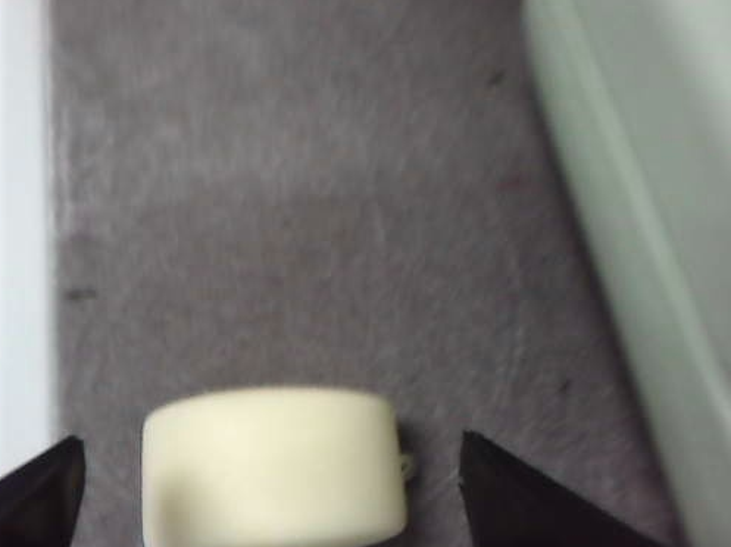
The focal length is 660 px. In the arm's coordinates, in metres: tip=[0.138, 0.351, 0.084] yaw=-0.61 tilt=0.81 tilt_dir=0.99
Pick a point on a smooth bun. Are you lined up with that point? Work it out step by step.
Smooth bun: pixel (272, 474)
Where the gripper would land, going straight down: (277, 477)
Offset right in the image ≈ -0.001 m
Offset up in the image ≈ 0.000 m
Image right, in the arm's axes = (cos(yaw), sin(yaw)) = (cos(-0.61), sin(-0.61)) = (0.820, -0.573)
Image up, in the arm's axes = (-sin(yaw), cos(yaw)) = (0.573, 0.820)
Move = offset right · image right + offset up · image up = -0.001 · (0.820, -0.573) + 0.000 · (0.573, 0.820) = (-0.001, 0.001) m
Goal = tip + move = (0.138, 0.351) + (-0.001, 0.001) = (0.137, 0.352) m
Distance to move = √((-0.001)² + 0.001²) = 0.001 m
Lined up (within 0.02 m)? 0.001 < 0.02, so yes
